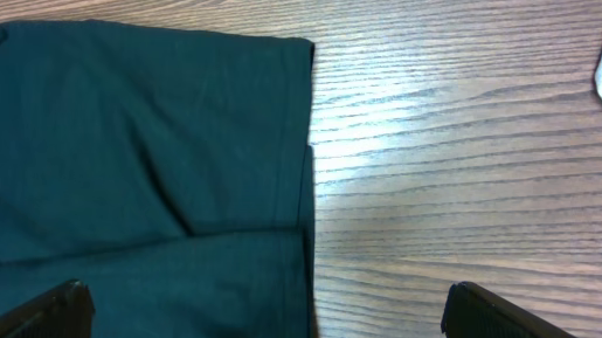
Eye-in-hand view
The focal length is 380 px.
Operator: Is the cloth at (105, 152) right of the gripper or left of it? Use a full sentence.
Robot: To grasp the cloth at (105, 152), the jaws have to slide left.
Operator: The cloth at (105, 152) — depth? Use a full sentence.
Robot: In camera coordinates, the cloth at (105, 152) has a depth of 32.2 cm.
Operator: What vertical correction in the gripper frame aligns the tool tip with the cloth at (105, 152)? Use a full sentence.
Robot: The up/down offset of the cloth at (105, 152) from the tool axis, in the end effector's frame, is 5.5 cm down.
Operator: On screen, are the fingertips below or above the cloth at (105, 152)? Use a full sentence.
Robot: The fingertips appear below the cloth at (105, 152) in the image.
